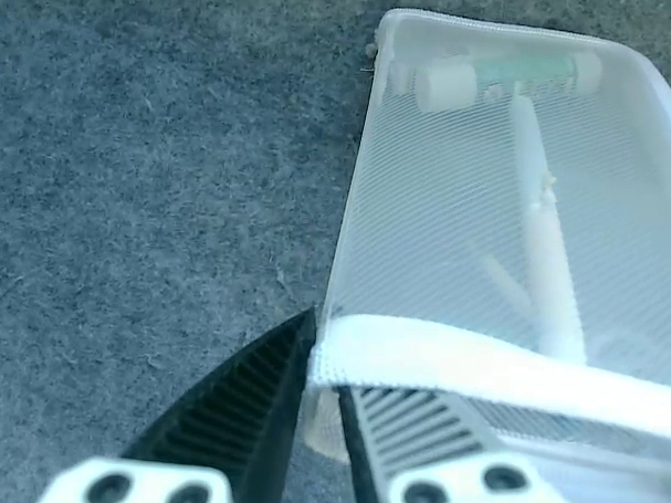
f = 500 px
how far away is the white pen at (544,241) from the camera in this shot 240 mm.
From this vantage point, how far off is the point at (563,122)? 243 mm.
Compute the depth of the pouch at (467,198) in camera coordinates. 241 mm.
